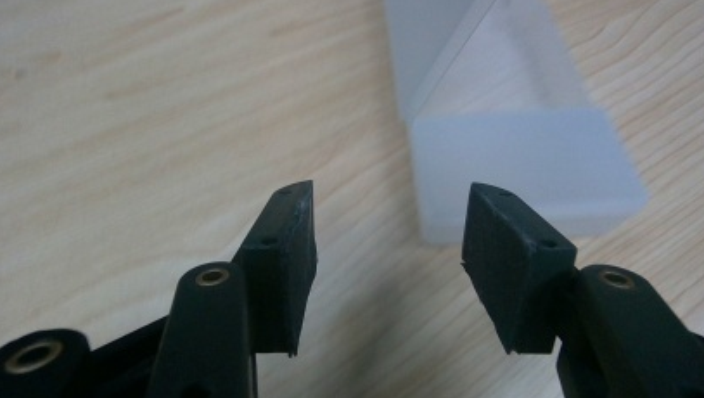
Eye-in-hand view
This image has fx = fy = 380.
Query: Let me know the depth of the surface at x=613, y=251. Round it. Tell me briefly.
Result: Depth: 13 cm.
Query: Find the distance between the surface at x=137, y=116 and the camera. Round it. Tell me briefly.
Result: Roughly 18 cm from the viewpoint.
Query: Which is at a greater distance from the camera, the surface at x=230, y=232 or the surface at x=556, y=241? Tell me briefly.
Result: Probably the surface at x=230, y=232.
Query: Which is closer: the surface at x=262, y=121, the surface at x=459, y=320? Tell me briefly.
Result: Looks like the surface at x=459, y=320.
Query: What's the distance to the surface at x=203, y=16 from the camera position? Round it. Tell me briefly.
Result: The depth is 22 cm.
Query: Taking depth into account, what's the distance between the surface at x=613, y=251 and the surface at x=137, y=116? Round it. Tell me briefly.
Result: It's about 21 cm.
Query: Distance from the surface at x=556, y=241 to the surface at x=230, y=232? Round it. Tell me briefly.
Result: Roughly 12 cm.
